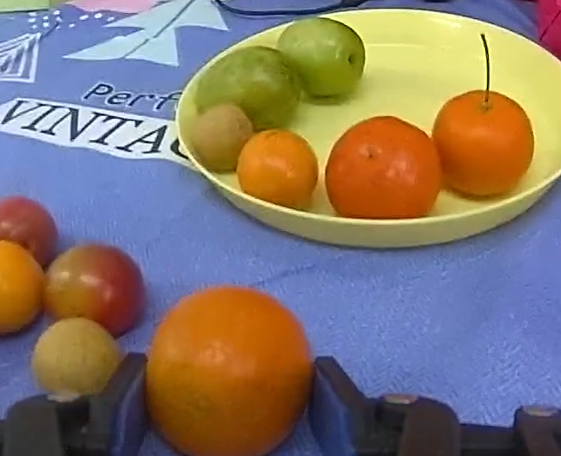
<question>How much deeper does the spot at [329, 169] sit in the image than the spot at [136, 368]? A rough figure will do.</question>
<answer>about 4in</answer>
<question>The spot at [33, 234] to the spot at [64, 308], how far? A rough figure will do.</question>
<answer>about 2in</answer>
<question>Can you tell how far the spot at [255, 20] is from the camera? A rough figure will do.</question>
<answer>about 16in</answer>
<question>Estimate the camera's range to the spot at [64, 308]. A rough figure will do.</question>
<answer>about 7in</answer>
